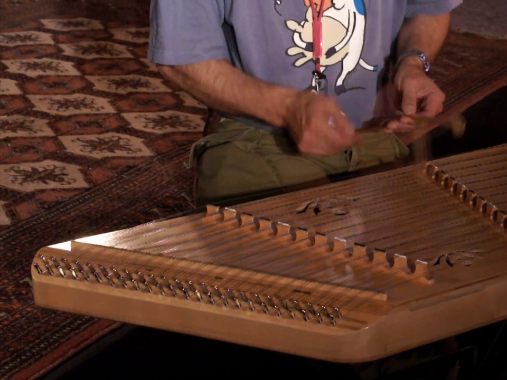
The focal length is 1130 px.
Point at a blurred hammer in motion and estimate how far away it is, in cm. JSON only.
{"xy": [422, 132], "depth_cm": 189.7}
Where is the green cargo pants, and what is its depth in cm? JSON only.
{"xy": [275, 161], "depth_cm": 189.7}
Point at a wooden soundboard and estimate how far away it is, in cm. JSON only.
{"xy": [377, 250], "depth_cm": 152.3}
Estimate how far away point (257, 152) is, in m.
1.898
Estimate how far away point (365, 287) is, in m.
1.464
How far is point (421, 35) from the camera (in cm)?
207.1
